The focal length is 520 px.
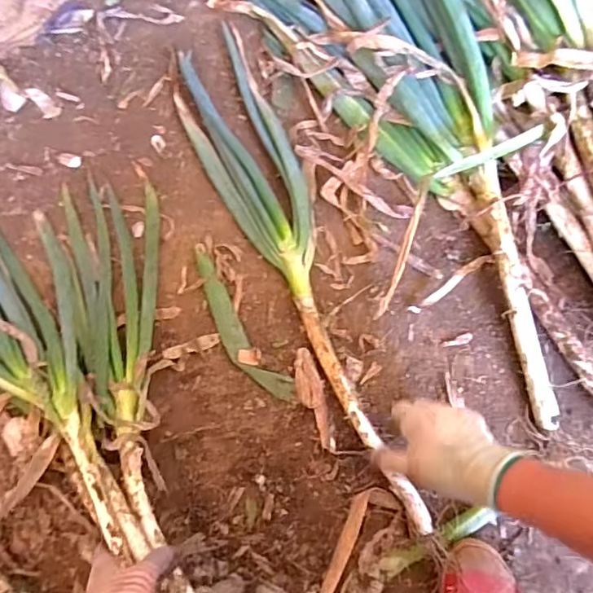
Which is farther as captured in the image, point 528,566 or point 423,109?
point 423,109

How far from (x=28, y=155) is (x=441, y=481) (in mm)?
680

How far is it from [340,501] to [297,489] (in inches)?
2.03

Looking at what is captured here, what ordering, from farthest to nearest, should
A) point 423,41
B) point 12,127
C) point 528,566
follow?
point 12,127, point 423,41, point 528,566

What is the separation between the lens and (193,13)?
2.609 ft

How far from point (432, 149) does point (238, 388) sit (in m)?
0.402

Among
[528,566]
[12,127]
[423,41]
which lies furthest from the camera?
[12,127]

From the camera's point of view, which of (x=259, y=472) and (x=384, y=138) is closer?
(x=259, y=472)

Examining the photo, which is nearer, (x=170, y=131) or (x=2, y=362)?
(x=2, y=362)

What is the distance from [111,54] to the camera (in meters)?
0.771

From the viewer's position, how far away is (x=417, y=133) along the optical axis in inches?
27.27

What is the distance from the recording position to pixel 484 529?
1.996 feet

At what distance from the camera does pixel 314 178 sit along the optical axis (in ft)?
2.293

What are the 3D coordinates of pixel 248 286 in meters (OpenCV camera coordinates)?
(-0.064, -0.013, 0.684)

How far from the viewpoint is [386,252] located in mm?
684

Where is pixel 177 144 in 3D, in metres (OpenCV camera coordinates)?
(-0.167, -0.214, 0.735)

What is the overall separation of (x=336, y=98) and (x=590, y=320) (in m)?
0.439

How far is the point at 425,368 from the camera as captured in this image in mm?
651

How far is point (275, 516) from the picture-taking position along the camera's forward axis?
0.609 m

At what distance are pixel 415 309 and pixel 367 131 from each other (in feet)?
0.816

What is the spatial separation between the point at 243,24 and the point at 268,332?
0.468 meters

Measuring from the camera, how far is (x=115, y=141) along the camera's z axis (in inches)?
29.04

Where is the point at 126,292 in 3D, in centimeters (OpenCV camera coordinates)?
(-21.7, -0.6, 66.4)
